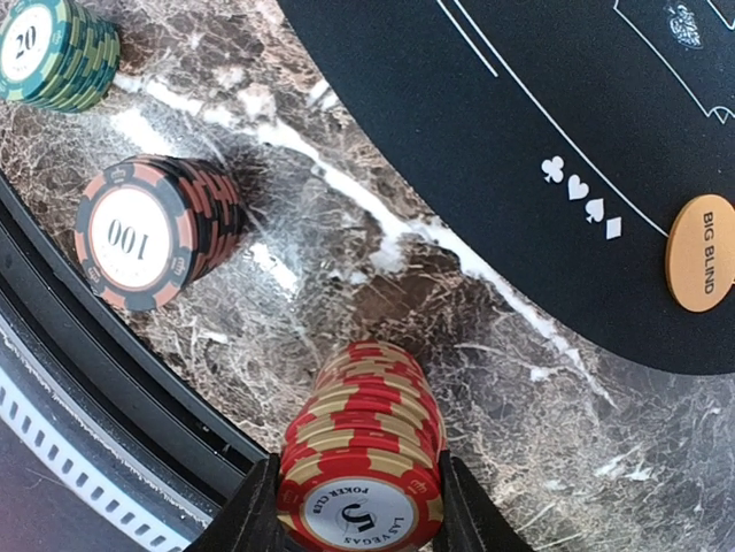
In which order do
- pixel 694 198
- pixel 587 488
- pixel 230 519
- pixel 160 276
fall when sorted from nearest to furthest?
pixel 230 519 → pixel 160 276 → pixel 694 198 → pixel 587 488

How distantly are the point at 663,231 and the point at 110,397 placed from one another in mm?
238

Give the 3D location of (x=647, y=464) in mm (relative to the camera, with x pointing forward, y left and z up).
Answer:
(150, -151, -97)

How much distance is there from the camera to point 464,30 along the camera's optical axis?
0.105m

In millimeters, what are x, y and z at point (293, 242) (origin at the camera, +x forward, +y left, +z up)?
(127, 21, 11)

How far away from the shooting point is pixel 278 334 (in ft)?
0.443

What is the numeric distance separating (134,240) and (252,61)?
68mm

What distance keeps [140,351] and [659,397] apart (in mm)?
228

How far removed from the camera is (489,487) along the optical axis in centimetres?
15.2

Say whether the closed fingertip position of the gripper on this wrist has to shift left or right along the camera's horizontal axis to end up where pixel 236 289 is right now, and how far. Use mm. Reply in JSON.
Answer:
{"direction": "left", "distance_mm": 42}

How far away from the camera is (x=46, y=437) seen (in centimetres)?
15.3

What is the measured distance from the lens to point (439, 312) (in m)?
0.131

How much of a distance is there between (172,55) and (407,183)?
0.093 meters

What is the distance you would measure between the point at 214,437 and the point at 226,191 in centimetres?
10.3

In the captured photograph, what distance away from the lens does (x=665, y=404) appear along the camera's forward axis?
0.140 meters

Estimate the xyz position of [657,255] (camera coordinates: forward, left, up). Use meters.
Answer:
(0.121, -0.116, 0.008)

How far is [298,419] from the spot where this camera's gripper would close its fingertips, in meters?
0.022

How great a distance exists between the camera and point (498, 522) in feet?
0.197

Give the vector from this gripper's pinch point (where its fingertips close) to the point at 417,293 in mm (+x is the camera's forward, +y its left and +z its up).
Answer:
(36, -20, 46)

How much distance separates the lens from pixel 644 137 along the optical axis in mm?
110

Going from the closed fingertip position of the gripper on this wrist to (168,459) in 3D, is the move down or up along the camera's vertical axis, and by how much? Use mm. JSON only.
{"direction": "down", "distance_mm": 32}

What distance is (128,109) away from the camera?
0.116 m

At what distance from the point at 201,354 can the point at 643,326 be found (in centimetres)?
17.4

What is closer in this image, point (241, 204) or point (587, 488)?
point (241, 204)

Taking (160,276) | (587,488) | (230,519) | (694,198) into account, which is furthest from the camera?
(587,488)

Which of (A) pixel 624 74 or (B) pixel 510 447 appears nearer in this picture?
(A) pixel 624 74

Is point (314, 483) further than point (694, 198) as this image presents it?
No
